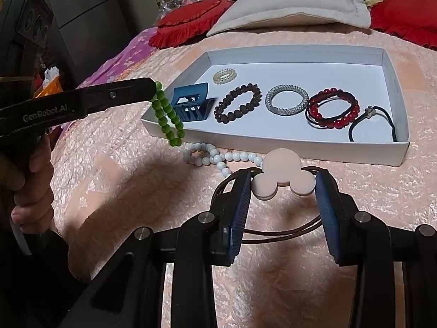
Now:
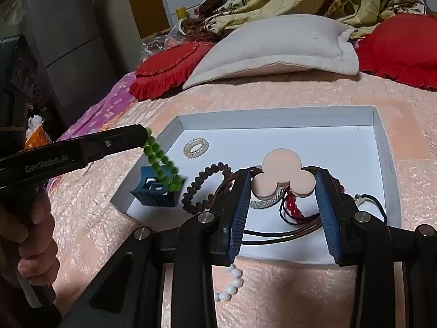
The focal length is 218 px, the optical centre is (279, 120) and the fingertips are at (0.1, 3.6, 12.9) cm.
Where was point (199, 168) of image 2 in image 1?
[229, 89]
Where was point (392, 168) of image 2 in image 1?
[398, 91]
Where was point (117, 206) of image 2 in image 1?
[147, 123]
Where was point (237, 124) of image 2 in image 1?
[263, 58]
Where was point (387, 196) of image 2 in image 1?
[394, 110]
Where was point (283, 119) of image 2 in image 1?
[303, 54]
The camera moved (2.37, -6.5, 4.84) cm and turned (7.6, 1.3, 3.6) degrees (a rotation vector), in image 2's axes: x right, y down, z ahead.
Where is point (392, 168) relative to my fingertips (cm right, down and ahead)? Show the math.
Match in image 1: (398, 91)
Lens distortion: too large to triangulate
Estimated depth: about 19.6 cm
Right of the camera: about 11.4 cm
Down from the camera: about 4.8 cm
Offset = (right, down, depth) - fingertips = (11.4, 4.8, 19.6) - (0.1, 3.6, 12.9) = (11.3, 1.2, 6.7) cm
Between the fingers? no
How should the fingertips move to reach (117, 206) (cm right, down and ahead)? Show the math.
Match in image 1: (147, 123)
Lens distortion: too large to triangulate
Estimated depth: about 22.2 cm
Right of the camera: about -22.2 cm
Down from the camera: about 11.7 cm
Offset = (right, down, depth) - fingertips = (-22.2, 11.7, 22.2) - (0.1, 3.6, 12.9) = (-22.3, 8.1, 9.3) cm
Between the fingers? no
